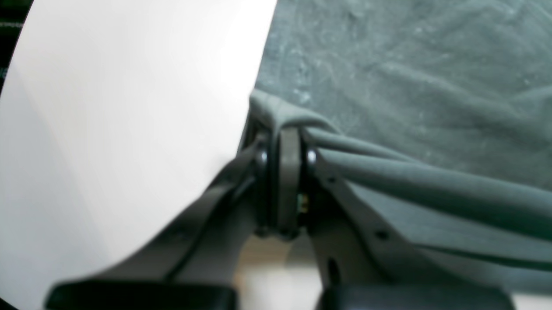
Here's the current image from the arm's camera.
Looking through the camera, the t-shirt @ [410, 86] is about 183 millimetres away.
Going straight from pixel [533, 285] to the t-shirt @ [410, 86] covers 176 millimetres.
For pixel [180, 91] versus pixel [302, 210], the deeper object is pixel [180, 91].
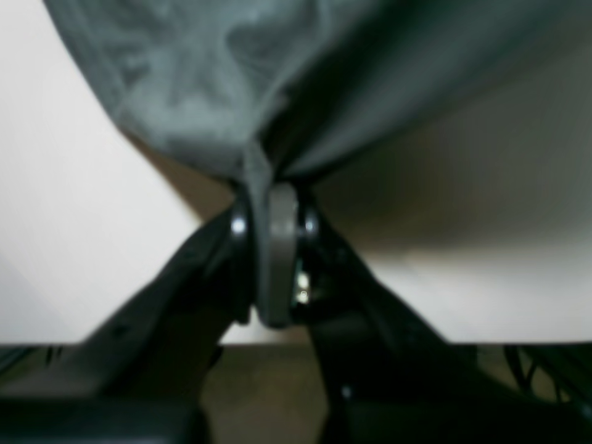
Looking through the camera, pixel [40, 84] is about 171 millimetres away.
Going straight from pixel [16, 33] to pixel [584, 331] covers 316 millimetres.
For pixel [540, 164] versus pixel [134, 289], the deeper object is pixel [134, 289].
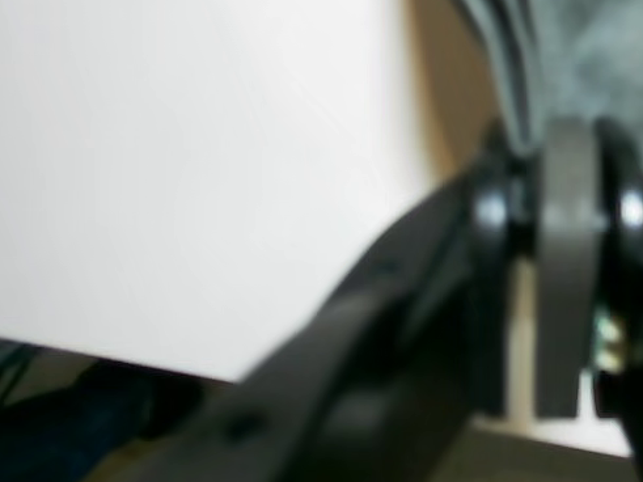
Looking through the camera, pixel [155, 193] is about 183 millimetres away.
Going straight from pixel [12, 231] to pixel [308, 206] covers 77 millimetres.
